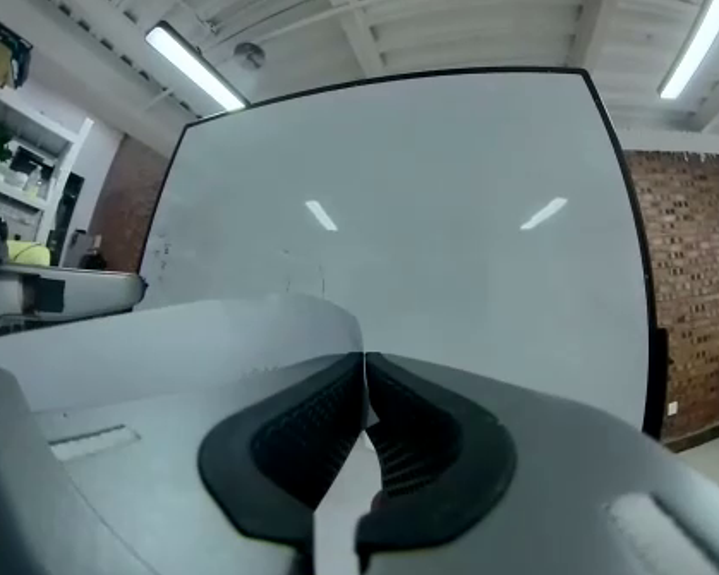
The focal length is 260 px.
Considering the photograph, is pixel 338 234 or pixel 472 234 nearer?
pixel 472 234

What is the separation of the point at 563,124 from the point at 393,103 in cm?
35.5

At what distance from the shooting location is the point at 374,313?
430 millimetres

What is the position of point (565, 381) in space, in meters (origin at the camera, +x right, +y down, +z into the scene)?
(0.309, 0.159, 0.338)

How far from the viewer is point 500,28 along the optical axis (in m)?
1.00

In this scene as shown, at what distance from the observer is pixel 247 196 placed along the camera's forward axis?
53.4 centimetres

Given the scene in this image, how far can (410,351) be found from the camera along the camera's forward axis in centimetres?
40.8

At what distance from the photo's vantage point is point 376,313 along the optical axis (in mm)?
429

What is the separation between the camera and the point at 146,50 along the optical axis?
111.6cm

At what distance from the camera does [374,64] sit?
4.438 ft

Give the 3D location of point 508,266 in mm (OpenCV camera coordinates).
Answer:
(235, -25, 376)

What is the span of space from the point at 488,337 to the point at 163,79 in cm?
280.2

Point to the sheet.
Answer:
(208,326)

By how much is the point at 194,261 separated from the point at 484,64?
2.15m

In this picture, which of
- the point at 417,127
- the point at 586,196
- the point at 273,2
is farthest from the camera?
the point at 273,2

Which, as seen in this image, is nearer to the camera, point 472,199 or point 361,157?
point 472,199

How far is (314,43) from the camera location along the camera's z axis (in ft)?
4.22

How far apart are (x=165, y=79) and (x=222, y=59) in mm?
605
